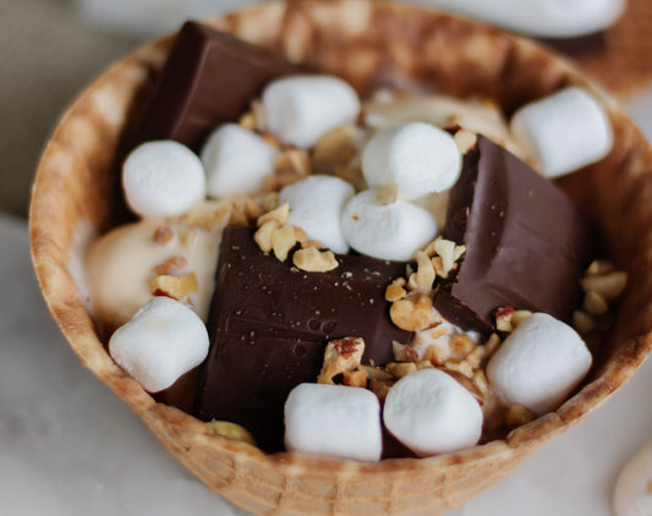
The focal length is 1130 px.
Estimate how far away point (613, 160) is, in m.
0.19
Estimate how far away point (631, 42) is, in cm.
24.7
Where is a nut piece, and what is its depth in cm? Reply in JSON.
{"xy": [340, 358], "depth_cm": 15.2}
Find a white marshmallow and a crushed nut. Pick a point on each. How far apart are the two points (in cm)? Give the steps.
White marshmallow: at (538, 364), depth: about 15.5 cm
Crushed nut: at (334, 149), depth: about 18.5 cm
Offset in the image plane: about 4.3 cm
Depth offset = 18.5 - 15.5 = 3.0 cm
Distance = sqrt(offset in the image plane^2 + depth offset^2) = sqrt(4.3^2 + 3.0^2) = 5.2 cm
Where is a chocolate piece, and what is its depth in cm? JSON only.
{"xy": [284, 330], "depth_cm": 15.5}
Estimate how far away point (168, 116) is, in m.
0.18
